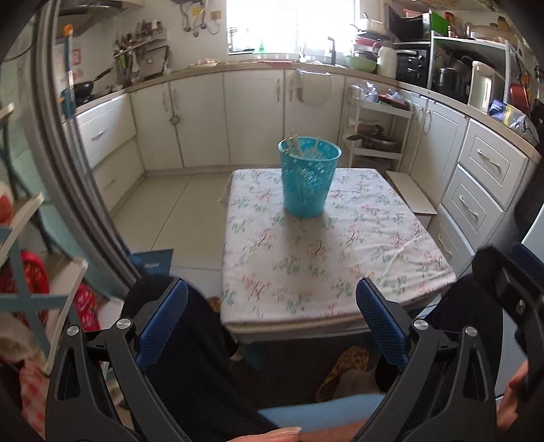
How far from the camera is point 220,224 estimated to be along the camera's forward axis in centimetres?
110.2

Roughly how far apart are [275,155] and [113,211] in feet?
3.89

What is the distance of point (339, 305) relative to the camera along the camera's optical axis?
1.028 ft

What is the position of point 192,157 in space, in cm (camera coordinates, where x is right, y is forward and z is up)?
(-56.8, 139.5, 46.1)

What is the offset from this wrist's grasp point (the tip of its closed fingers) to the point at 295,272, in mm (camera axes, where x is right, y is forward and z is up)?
(45, 241, -59)

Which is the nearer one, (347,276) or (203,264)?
(347,276)

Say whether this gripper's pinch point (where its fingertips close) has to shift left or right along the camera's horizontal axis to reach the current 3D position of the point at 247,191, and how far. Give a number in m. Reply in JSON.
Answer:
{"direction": "left", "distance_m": 0.064}

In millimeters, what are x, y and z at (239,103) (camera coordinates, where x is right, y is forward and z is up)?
(-194, 1140, 725)

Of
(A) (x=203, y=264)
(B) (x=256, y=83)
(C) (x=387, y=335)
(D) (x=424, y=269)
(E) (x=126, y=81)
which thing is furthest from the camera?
(E) (x=126, y=81)

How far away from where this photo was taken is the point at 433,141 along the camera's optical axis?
2.482ft

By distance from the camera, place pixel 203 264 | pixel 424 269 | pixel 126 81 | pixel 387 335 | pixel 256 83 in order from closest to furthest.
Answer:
pixel 387 335 → pixel 424 269 → pixel 203 264 → pixel 256 83 → pixel 126 81

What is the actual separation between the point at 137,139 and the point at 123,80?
0.69 metres

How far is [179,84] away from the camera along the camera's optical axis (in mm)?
1027

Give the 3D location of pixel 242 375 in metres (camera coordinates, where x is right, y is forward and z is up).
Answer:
(-0.091, 0.542, -0.505)

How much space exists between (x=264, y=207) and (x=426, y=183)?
0.91 metres

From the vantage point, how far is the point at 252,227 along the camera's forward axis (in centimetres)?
46.2

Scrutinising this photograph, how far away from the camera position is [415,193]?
872 mm

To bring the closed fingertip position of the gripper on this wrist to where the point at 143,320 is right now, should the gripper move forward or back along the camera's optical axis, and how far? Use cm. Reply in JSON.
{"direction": "back", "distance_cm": 6.3}

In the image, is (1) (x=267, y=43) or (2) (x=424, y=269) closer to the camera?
(2) (x=424, y=269)

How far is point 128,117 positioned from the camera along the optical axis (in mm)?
1071

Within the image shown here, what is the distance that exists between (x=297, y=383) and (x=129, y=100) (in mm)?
1814

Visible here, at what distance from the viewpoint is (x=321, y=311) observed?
1.006 feet

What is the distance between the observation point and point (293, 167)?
15.92 inches

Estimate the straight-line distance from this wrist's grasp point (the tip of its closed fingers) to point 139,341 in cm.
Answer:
8.9

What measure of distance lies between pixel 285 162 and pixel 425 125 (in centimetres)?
94.8

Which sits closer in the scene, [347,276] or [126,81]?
[347,276]

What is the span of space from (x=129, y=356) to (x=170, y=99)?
147.1 centimetres
